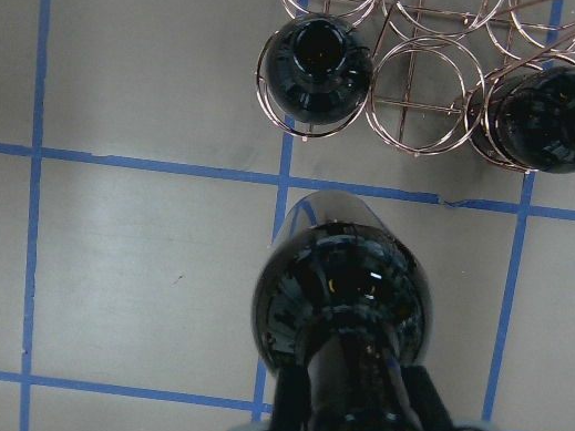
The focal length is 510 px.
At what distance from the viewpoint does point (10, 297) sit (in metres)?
0.544

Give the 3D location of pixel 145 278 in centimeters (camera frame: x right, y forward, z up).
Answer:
(-14.3, 53.0, -6.4)

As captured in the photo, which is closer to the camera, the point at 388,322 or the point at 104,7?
the point at 388,322

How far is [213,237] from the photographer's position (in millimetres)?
518

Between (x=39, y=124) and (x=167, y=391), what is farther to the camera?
(x=167, y=391)

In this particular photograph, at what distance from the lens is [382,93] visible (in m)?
0.482

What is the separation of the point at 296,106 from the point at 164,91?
21.4 centimetres

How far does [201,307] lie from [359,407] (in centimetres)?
43.3

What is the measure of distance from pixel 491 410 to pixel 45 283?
476mm

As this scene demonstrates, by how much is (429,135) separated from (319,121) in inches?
7.48

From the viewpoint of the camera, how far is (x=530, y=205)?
488 millimetres

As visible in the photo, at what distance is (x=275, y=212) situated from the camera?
0.509 m

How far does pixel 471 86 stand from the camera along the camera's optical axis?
18.70 inches

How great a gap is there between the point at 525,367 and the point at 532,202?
171mm

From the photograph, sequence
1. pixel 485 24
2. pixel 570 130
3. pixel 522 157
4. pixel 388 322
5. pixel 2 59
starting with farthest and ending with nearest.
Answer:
pixel 2 59
pixel 485 24
pixel 522 157
pixel 570 130
pixel 388 322

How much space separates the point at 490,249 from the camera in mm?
498

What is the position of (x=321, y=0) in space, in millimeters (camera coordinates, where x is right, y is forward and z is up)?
(32, 474, 201)

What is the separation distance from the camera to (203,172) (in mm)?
508

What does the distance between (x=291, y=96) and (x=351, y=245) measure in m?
0.170

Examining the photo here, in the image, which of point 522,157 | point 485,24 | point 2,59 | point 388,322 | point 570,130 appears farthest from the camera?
point 2,59

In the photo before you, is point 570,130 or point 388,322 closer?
point 388,322

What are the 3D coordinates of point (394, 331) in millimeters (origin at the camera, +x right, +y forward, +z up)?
(36, 172, -39)

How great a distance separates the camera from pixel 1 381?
0.559 m
